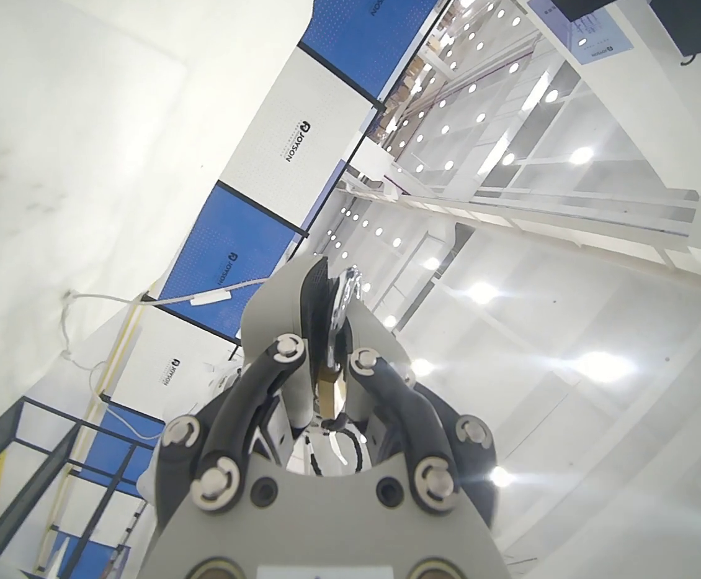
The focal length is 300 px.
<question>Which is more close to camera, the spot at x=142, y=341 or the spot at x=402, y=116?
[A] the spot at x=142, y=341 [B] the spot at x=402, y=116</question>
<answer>A</answer>
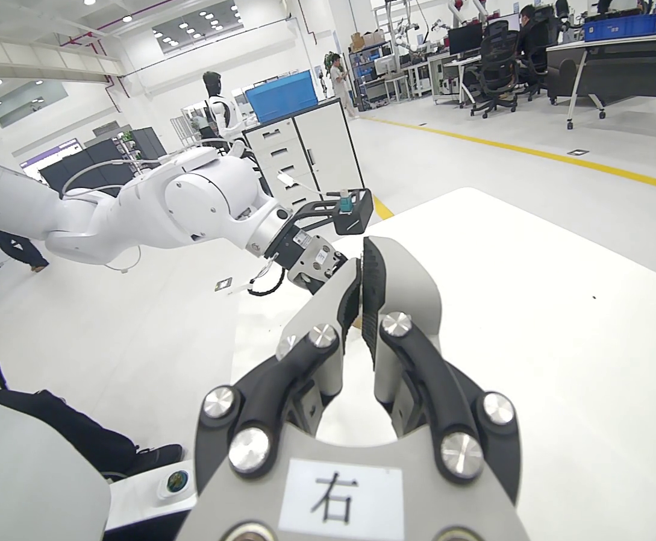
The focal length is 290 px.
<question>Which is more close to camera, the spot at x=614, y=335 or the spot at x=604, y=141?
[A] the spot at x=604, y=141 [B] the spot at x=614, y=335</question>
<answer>B</answer>
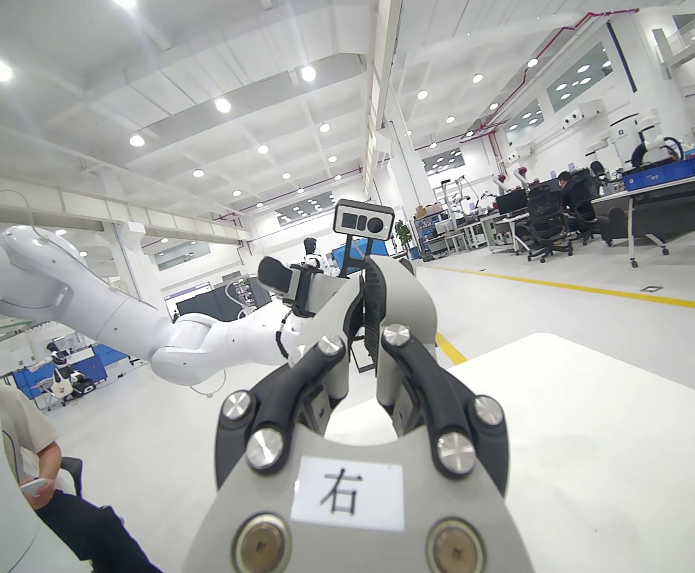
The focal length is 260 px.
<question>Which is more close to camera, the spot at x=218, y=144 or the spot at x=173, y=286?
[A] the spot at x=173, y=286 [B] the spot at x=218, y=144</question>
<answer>B</answer>
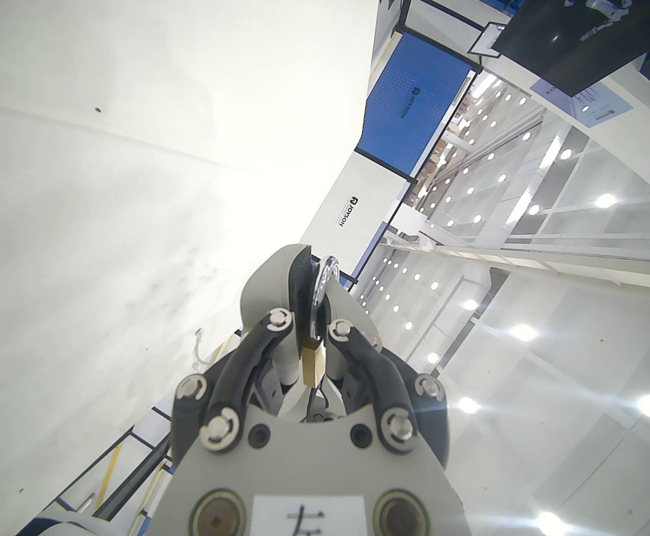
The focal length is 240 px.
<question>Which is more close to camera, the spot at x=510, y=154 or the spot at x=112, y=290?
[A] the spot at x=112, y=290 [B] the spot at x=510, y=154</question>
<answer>A</answer>
